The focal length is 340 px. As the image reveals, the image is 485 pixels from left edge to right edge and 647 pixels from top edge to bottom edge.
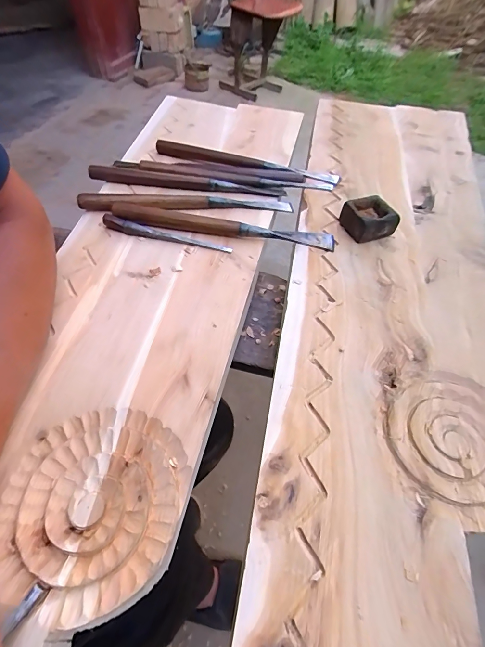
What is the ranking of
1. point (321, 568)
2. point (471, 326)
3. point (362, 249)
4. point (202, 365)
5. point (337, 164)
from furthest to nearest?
point (337, 164) → point (362, 249) → point (471, 326) → point (202, 365) → point (321, 568)

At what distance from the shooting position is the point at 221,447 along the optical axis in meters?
0.406

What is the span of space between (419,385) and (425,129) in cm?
49.9

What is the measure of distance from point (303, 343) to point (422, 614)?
18.8 cm

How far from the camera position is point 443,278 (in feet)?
1.164

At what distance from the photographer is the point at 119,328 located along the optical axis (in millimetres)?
296

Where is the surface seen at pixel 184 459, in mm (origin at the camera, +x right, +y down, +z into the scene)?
(-41, 96, 238)

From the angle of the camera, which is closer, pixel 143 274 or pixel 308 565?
pixel 308 565

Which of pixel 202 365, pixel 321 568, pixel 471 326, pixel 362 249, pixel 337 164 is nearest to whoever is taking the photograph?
pixel 321 568

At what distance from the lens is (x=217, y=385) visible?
275mm

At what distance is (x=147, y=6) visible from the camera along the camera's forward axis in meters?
2.128

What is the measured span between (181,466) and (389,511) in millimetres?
142

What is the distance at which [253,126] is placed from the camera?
23.00 inches

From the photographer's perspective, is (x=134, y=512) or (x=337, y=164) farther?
(x=337, y=164)

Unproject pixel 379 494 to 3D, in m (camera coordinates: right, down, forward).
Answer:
(0.092, 0.115, 0.226)

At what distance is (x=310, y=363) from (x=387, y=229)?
0.652 feet

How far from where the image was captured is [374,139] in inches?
21.40

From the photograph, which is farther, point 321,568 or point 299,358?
point 299,358

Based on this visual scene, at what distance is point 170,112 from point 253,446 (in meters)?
0.742

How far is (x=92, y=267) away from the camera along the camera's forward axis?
349mm

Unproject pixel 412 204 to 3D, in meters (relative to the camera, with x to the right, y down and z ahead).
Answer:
(0.220, -0.153, 0.433)

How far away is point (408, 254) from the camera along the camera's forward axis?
0.374m

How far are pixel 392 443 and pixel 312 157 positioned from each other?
1.421 feet
